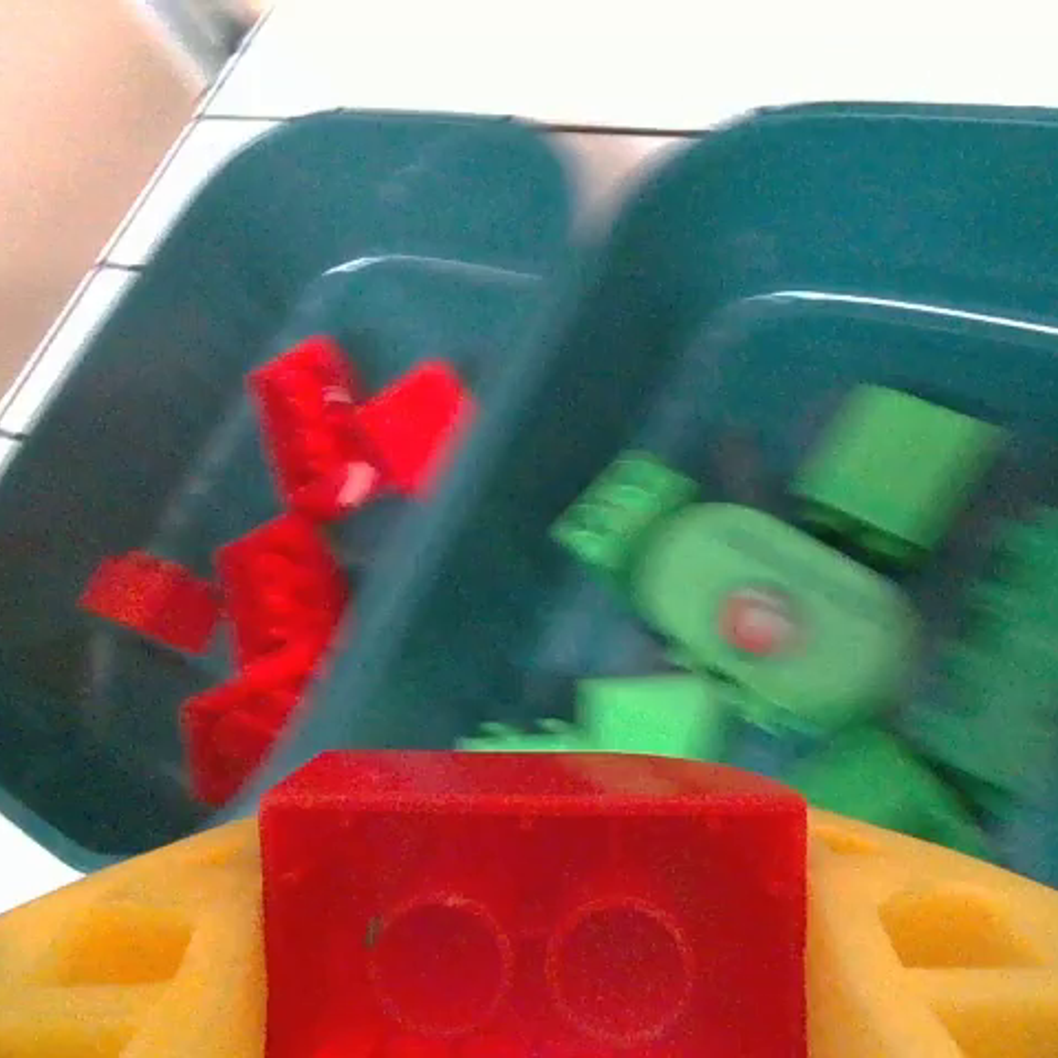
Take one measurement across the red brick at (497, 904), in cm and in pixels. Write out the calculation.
Physical span ≈ 4.1 cm
Edges: (263, 904), (805, 904)
Apparent span = 805 - 263 = 542 px
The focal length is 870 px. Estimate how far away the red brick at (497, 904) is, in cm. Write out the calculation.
Distance from the camera = focal length * physical span / apparent span = 870 * 4.1 / 542 = 6.6 cm
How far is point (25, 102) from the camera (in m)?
0.465
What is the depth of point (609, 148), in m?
0.339
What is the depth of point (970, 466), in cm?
22.1
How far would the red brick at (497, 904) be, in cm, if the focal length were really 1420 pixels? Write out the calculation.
Distance from the camera = focal length * physical span / apparent span = 1420 * 4.1 / 542 = 10.7 cm
